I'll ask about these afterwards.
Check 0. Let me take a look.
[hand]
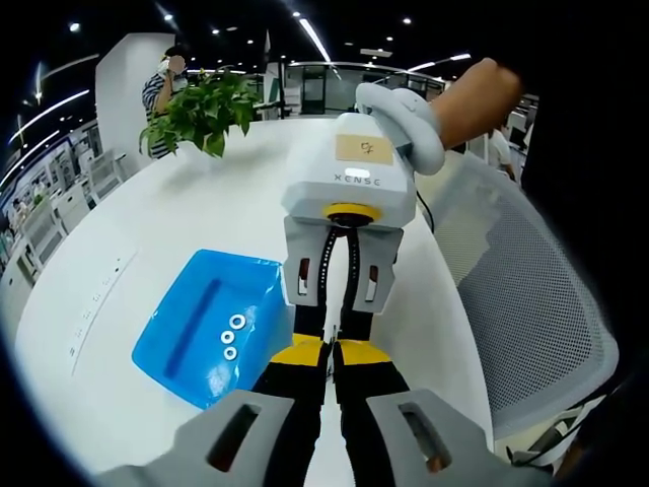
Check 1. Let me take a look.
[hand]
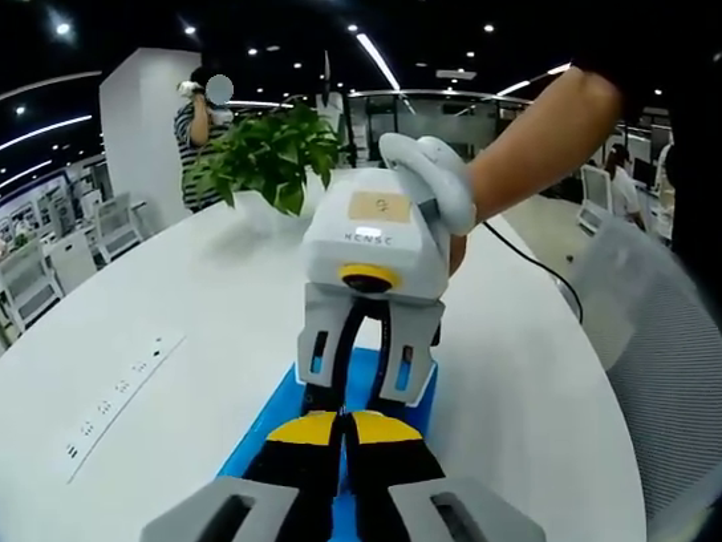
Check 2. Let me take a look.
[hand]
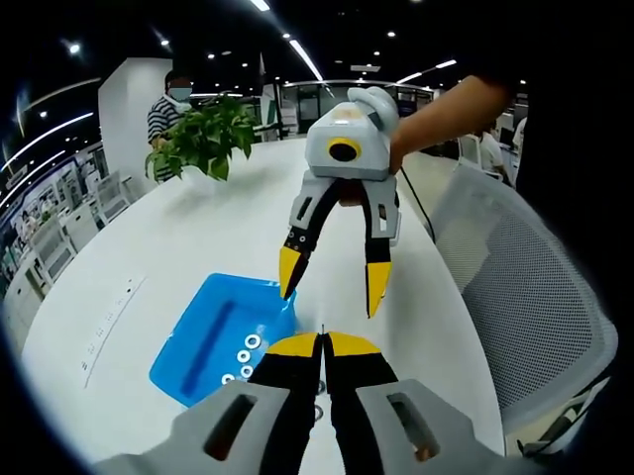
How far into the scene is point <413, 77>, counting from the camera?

The camera is 407.9cm from point <413, 77>.

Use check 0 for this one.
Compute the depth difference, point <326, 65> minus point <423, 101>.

Point <326, 65> is 424.9cm farther back.

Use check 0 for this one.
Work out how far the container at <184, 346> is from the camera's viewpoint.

It's about 18.5cm away.

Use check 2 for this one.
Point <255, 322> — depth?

That's 24.7cm.

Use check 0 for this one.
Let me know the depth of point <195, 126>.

Estimated at 44.0cm.

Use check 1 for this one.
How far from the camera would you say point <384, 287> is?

Maybe 12.7cm.

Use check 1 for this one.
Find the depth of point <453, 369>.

Roughly 28.1cm.

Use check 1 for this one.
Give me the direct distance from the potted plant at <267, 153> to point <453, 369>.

Estimated: 53.2cm.

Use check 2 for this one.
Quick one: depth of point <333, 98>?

It's 506.7cm away.

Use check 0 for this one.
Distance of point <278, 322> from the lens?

About 23.0cm from the camera.

